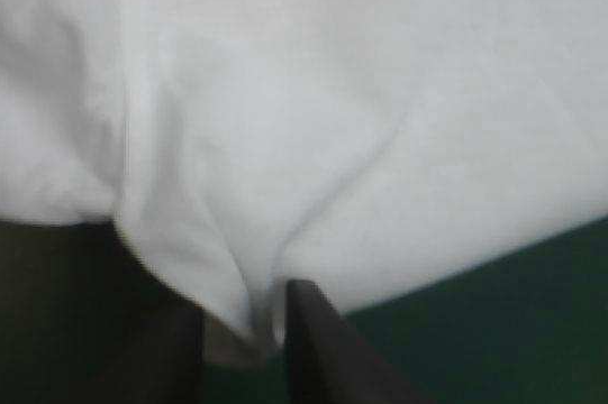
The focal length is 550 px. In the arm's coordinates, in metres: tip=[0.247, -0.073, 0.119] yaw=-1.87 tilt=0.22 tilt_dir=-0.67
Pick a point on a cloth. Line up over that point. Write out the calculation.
Cloth: pixel (344, 111)
Where the gripper would land: (247, 302)
Offset right in the image ≈ 0.027 m
Offset up in the image ≈ 0.043 m
Image right, in the arm's axes = (cos(yaw), sin(yaw)) = (cos(-1.87), sin(-1.87)) = (-0.295, -0.956)
Image up, in the arm's axes = (-sin(yaw), cos(yaw)) = (0.956, -0.295)
Move = offset right * image right + offset up * image up = 0.027 * (-0.295, -0.956) + 0.043 * (0.956, -0.295) = (0.033, -0.038) m
New position = tip + move = (0.247, -0.073) + (0.033, -0.038) = (0.280, -0.111) m
Length of the move = sqrt(0.033^2 + (-0.038)^2) = 0.050 m
Lined up to begin with (within 0.02 m)? 0.050 >= 0.02, so no
